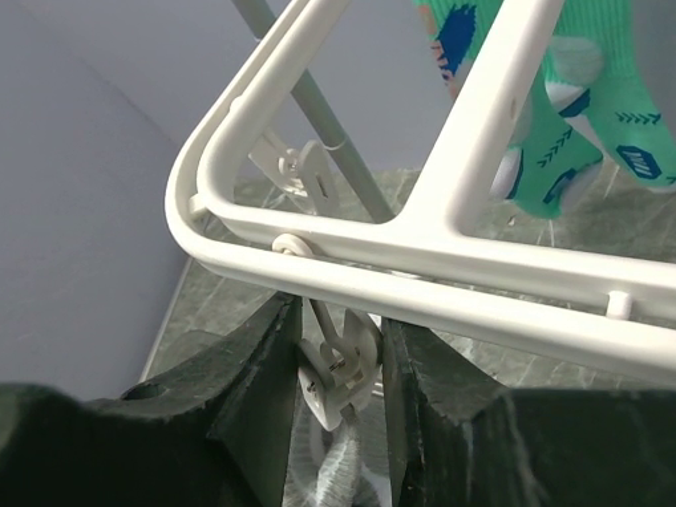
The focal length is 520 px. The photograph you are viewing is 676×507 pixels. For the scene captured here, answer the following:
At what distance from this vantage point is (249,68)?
7.11 inches

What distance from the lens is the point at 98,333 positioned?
0.781 metres

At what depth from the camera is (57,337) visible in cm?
72.9

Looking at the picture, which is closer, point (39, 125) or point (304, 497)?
point (304, 497)

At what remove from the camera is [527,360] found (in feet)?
1.817

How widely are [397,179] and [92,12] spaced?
17.96 inches

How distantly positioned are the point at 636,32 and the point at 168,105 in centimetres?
63.4

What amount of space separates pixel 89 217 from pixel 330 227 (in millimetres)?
732

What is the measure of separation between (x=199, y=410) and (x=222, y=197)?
0.100 meters

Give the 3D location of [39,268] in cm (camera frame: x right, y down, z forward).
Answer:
(-39.6, 2.0, 70.5)

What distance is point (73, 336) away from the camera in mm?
748

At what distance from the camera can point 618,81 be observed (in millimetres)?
415

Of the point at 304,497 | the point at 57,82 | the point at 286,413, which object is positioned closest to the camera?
the point at 286,413

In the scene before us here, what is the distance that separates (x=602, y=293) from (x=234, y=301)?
0.720 metres

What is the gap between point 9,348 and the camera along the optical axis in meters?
0.676

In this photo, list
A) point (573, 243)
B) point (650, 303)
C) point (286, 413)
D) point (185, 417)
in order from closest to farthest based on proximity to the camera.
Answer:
point (185, 417), point (650, 303), point (286, 413), point (573, 243)

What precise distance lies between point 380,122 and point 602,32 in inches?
13.54

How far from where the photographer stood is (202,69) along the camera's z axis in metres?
0.700

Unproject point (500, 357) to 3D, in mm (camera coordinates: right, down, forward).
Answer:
(178, 114, 569)

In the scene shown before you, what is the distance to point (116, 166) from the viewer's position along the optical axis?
80.2 cm

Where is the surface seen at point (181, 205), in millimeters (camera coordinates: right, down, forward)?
(-46, -14, 155)

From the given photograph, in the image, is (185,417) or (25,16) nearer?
(185,417)

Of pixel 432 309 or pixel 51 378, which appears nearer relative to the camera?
pixel 432 309
